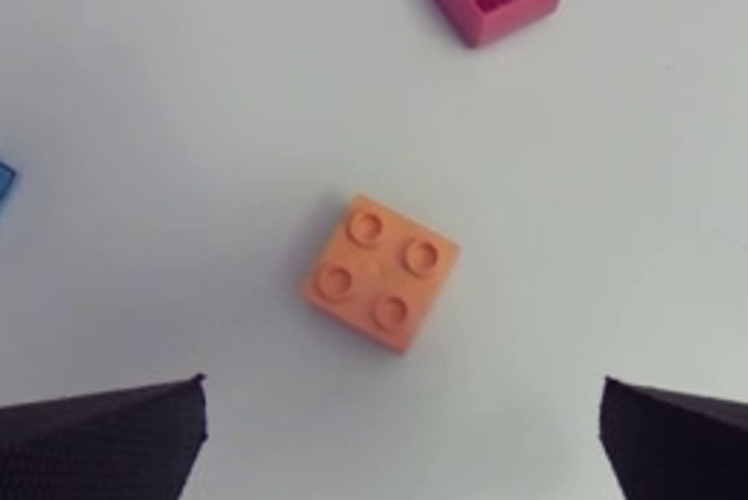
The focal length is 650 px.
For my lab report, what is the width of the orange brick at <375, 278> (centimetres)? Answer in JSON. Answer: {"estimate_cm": 3.1}
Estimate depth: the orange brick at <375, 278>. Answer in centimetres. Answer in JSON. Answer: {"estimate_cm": 16.6}
